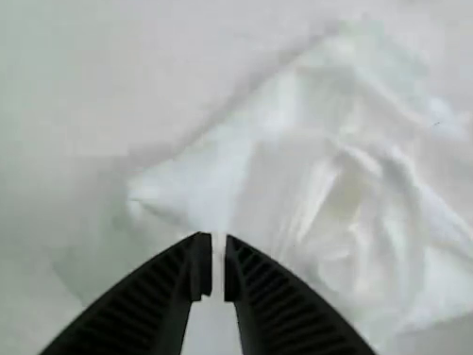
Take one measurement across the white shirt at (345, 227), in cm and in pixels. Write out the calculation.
Real span ≈ 13.5 cm
Edge pixels: (248, 96), (419, 327)
Span in pixels = √((419 - 248)² + (327 - 96)²) = 287 px
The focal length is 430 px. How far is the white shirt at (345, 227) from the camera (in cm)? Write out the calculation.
Depth = focal length · real span / span in pixels = 430 · 13.5 / 287 = 20.2 cm
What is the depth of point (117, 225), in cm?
19.6
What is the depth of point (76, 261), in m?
0.20
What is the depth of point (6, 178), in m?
0.19
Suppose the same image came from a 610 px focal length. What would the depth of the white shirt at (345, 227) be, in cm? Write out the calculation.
Depth = focal length · real span / span in pixels = 610 · 13.5 / 287 = 28.7 cm
